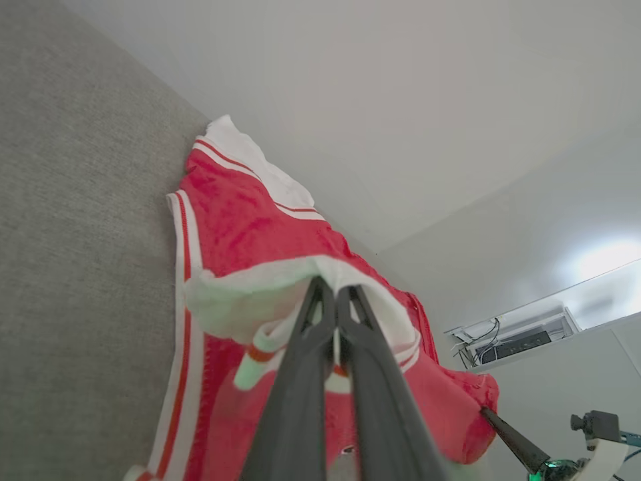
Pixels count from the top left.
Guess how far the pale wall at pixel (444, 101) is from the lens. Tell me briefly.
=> 0.509 m, roughly.
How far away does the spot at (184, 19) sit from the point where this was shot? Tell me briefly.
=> 0.384 m from the camera.
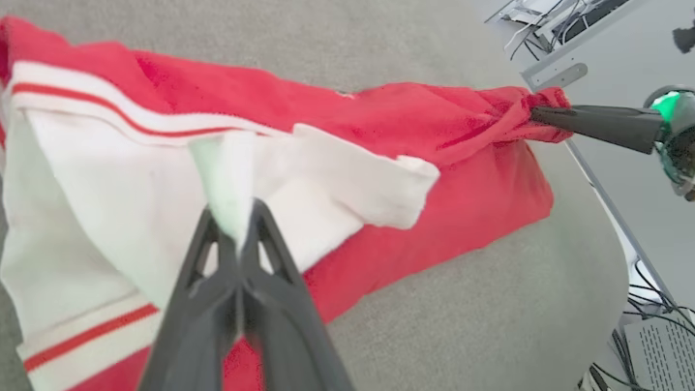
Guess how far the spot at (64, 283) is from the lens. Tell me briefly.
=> 0.146 m, roughly.
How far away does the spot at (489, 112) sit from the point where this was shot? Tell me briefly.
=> 0.442 m from the camera.
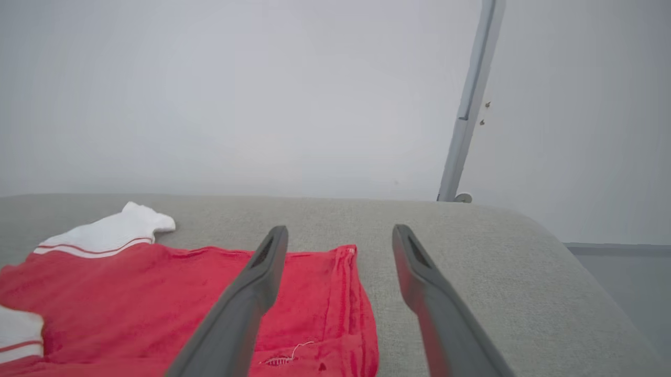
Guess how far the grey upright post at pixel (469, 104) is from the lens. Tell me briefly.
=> 0.529 m, roughly.
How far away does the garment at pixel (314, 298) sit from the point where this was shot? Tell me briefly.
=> 0.261 m from the camera.
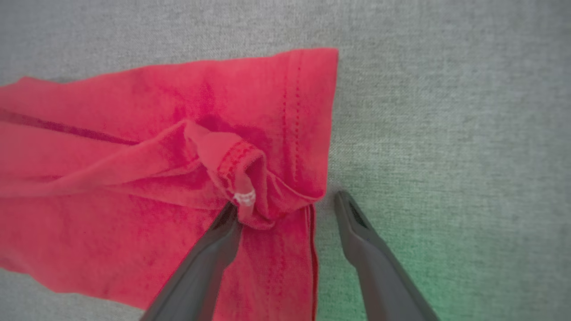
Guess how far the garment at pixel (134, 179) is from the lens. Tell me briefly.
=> 0.103 m, roughly.
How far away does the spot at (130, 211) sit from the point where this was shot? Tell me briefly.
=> 0.110 m from the camera.
